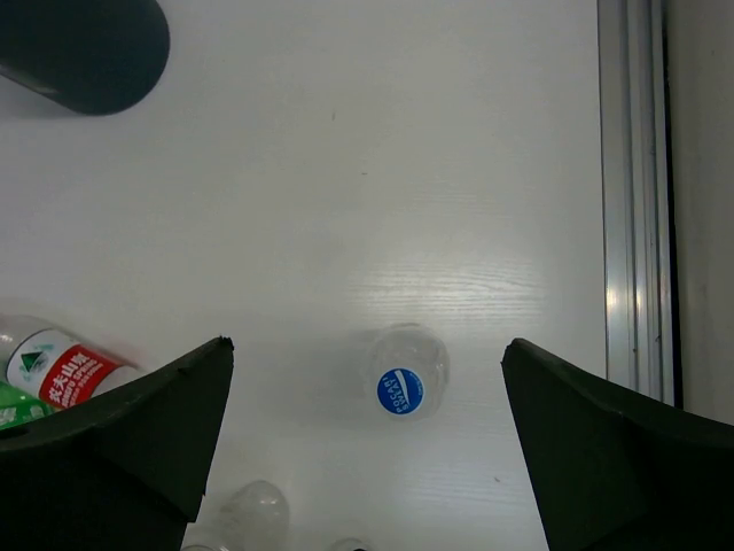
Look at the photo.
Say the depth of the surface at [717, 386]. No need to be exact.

413 mm.

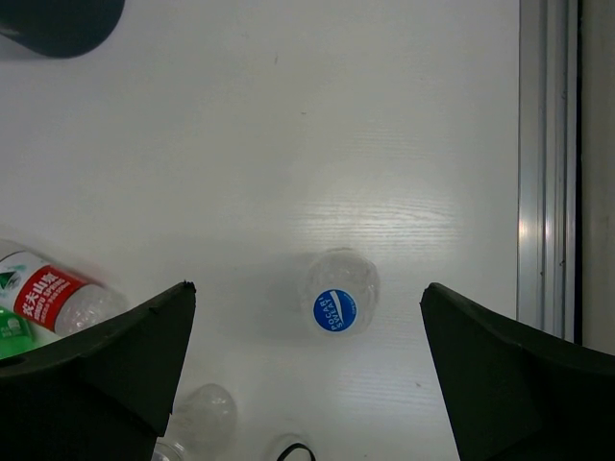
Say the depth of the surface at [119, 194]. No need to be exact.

446 mm.

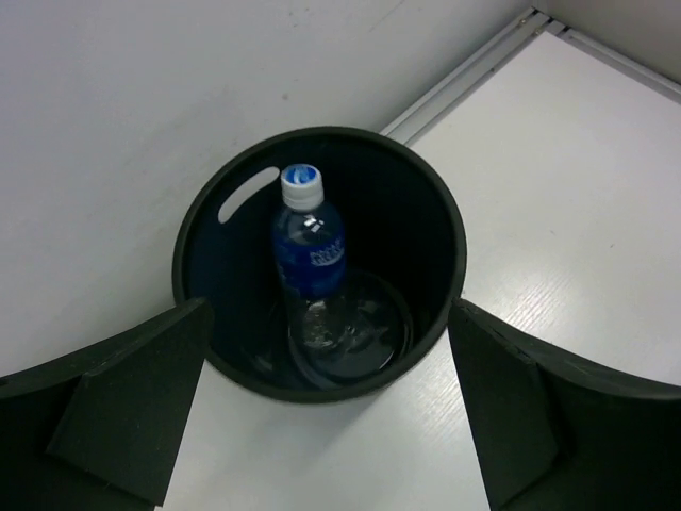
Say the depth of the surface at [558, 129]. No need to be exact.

571 mm.

